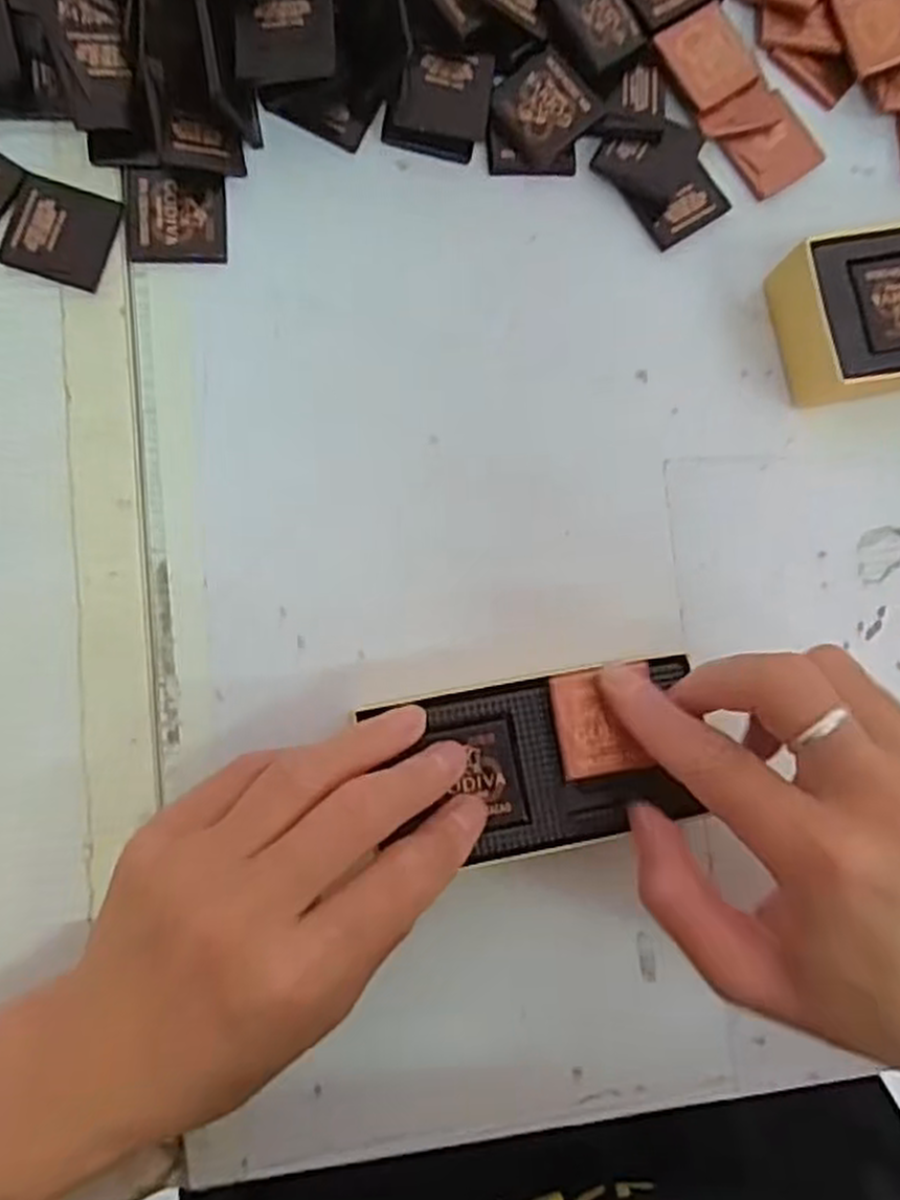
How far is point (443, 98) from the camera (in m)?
0.305
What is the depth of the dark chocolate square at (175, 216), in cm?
29.9
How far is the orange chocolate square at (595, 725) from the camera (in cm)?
26.9
